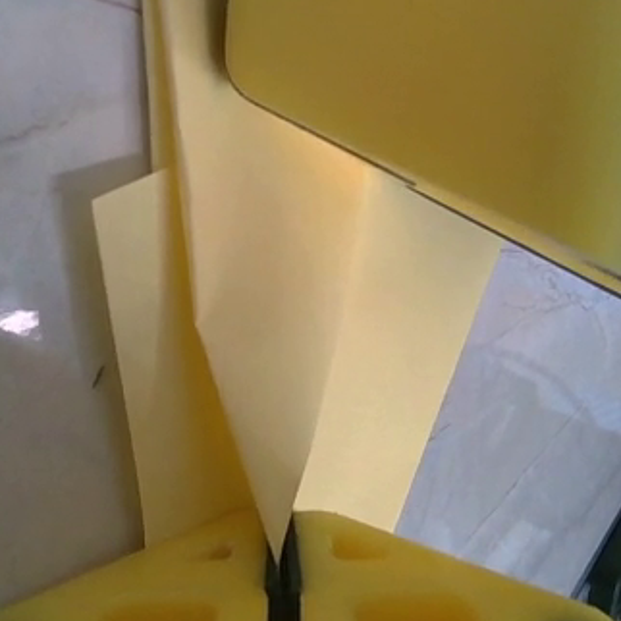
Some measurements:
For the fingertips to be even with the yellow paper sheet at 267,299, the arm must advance 0.010 m.
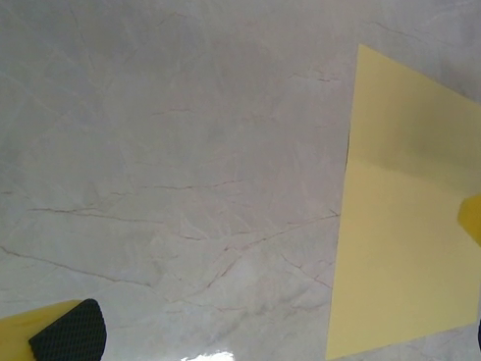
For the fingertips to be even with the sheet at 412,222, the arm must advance 0.172 m.
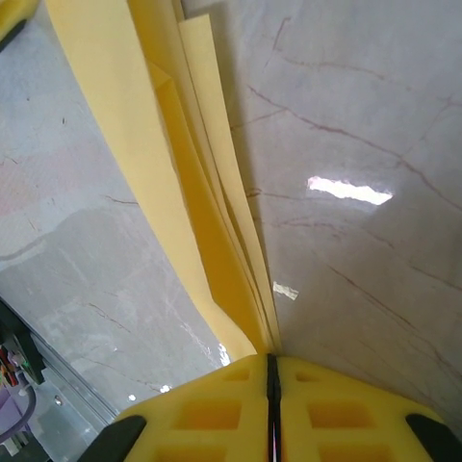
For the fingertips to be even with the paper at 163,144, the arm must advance 0.006 m.
